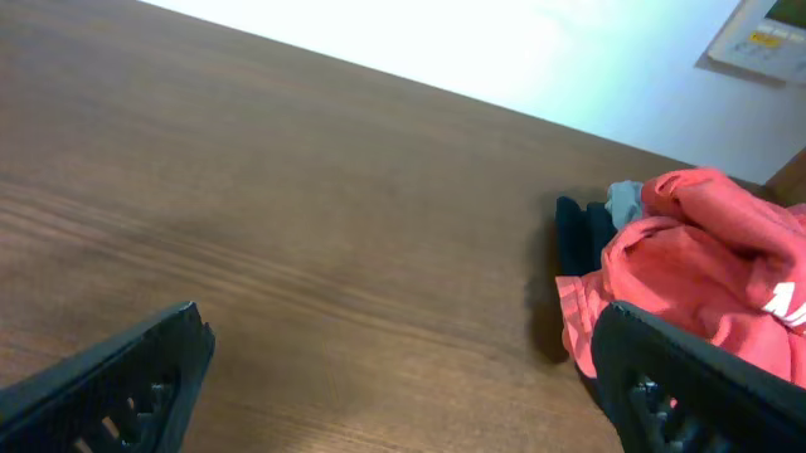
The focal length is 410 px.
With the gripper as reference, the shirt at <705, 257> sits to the right.
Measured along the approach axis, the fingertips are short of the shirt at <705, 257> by 6.1 in.
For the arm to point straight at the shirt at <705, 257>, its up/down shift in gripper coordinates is 2.1 in down.
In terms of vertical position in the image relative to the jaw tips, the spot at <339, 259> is further up.
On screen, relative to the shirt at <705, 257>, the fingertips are lower.
